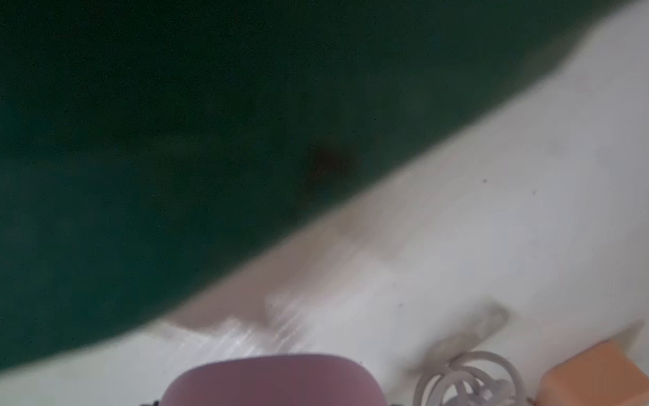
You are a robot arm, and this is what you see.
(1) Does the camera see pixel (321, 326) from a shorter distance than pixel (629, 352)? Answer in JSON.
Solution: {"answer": true}
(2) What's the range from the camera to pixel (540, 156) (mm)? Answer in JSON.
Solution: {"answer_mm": 122}
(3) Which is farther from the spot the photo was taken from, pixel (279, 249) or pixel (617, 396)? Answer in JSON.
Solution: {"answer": "pixel (617, 396)"}
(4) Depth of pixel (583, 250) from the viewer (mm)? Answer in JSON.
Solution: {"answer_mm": 171}
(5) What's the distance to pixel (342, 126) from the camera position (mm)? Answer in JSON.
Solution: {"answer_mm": 85}
